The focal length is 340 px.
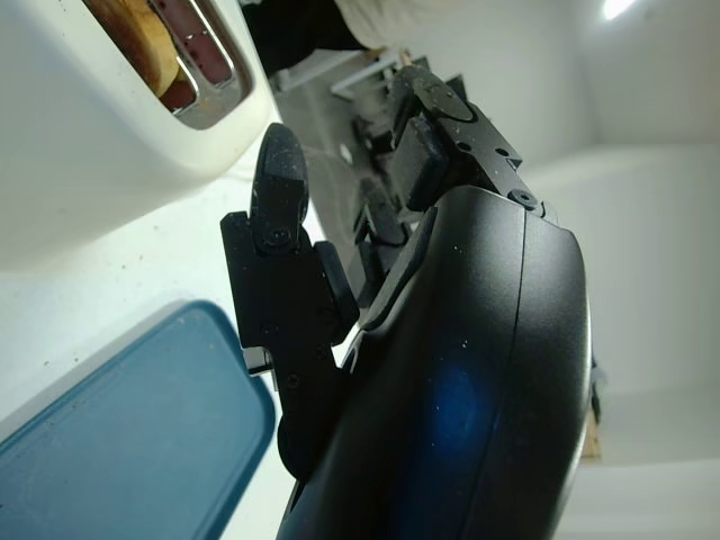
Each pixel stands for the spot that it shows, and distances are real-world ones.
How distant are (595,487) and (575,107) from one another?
11.001ft

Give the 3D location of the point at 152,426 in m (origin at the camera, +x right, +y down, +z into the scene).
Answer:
(-0.139, 0.116, 0.239)

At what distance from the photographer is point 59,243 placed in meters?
0.169

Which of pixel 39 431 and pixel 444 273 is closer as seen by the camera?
pixel 444 273

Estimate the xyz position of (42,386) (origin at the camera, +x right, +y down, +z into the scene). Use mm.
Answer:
(-174, 69, 188)

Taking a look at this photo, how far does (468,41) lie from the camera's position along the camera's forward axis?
3.099 meters

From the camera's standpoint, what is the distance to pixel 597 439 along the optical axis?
3.096m

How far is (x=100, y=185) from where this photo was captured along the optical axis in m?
0.132

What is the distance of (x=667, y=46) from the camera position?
2466 mm

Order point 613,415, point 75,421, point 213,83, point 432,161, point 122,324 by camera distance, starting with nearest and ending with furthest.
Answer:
1. point 432,161
2. point 213,83
3. point 75,421
4. point 122,324
5. point 613,415

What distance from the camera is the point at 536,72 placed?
3.049m

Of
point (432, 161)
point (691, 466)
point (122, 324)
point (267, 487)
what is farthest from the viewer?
point (691, 466)

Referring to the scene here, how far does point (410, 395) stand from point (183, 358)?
269 mm

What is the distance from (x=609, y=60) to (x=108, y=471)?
3.966 meters

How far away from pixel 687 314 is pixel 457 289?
13.394 ft

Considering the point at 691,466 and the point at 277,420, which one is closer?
the point at 277,420

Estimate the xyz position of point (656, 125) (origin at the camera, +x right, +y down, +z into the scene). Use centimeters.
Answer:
(259.3, -116.6, 277.2)

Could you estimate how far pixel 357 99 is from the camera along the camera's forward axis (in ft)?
10.647

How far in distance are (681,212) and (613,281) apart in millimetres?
757

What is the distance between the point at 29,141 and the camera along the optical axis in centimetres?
11.6

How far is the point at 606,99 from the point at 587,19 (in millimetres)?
677

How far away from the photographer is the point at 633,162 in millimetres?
2804

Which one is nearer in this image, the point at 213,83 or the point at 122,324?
the point at 213,83
